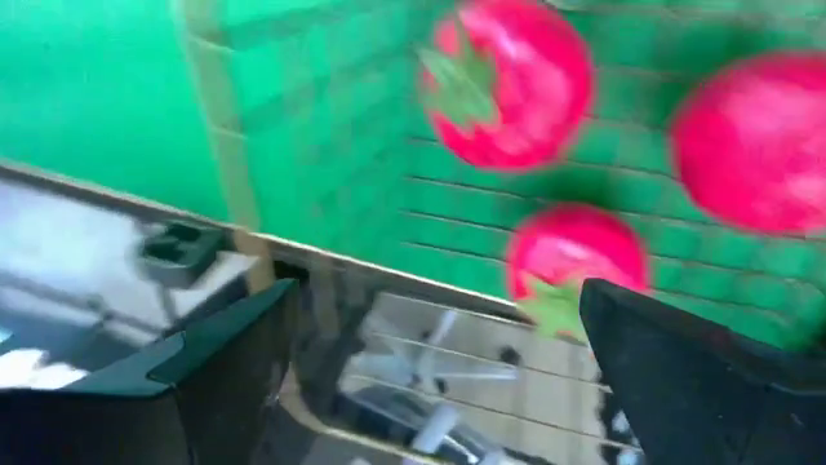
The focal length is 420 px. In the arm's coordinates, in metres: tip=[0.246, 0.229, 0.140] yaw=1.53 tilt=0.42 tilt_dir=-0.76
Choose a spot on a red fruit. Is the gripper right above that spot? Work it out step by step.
Red fruit: at (509, 71)
Going straight down, the gripper lands at: (501, 137)
Gap right in the image ≈ -0.001 m
Gap up in the image ≈ 0.028 m
Image right, in the arm's axes = (cos(yaw), sin(yaw)) = (cos(1.53), sin(1.53)) = (0.041, 0.999)
Image up, in the arm's axes = (-sin(yaw), cos(yaw)) = (-0.999, 0.041)
Move = gap right · image right + gap up · image up = -0.001 · (0.041, 0.999) + 0.028 · (-0.999, 0.041) = (-0.028, 0.000) m
Target = tip + move = (0.246, 0.229) + (-0.028, 0.000) = (0.218, 0.229) m
Length of the move = √((-0.028)² + 0.000²) = 0.028 m
Lined up (within 0.02 m)? 0.028 ≥ 0.02, so no
